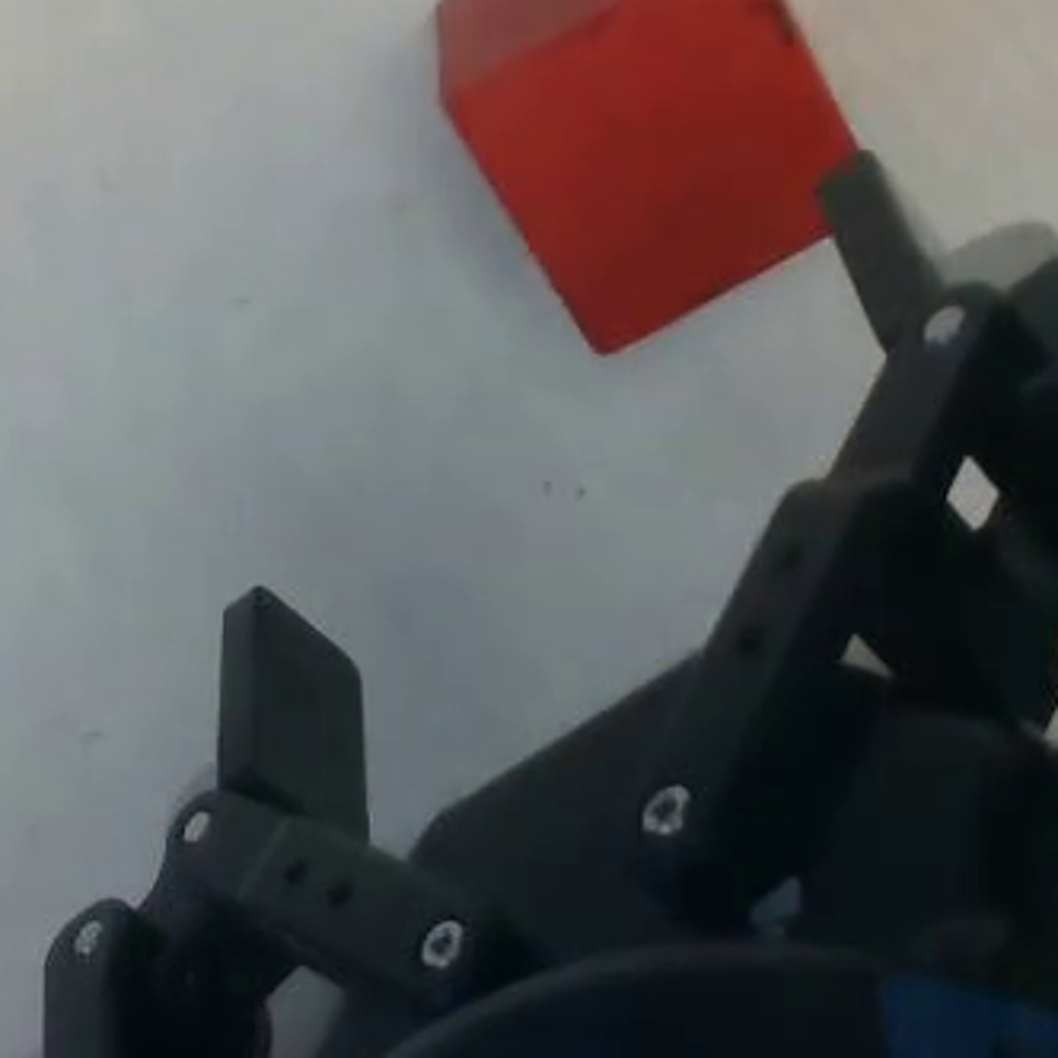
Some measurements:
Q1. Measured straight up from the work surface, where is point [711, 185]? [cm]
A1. 5 cm

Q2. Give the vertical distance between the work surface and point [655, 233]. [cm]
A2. 5 cm

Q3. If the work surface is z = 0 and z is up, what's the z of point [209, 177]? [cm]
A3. 0 cm

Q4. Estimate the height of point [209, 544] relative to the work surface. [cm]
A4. 0 cm

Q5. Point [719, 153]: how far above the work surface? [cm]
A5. 5 cm

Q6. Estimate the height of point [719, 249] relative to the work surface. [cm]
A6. 5 cm

